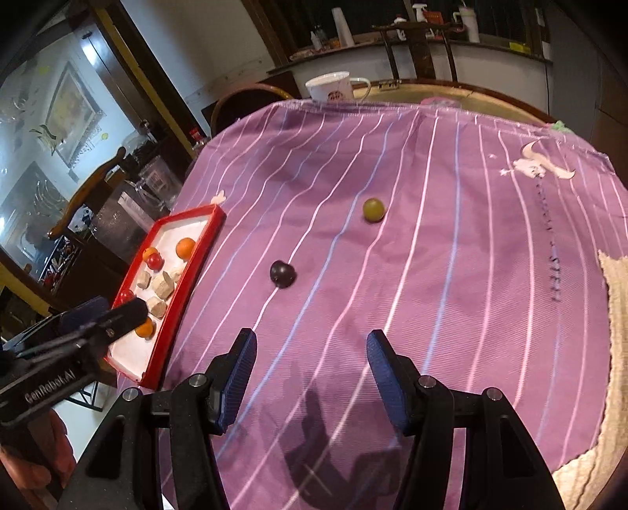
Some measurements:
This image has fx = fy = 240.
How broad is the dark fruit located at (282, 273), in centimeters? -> 3cm.
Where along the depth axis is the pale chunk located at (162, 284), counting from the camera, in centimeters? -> 31cm.
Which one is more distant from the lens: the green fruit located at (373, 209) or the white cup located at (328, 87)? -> The white cup.
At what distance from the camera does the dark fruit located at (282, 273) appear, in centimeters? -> 25cm.
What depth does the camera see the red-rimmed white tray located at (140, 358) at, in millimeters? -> 277mm.
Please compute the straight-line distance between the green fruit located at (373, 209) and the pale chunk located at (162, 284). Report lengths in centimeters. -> 30cm.
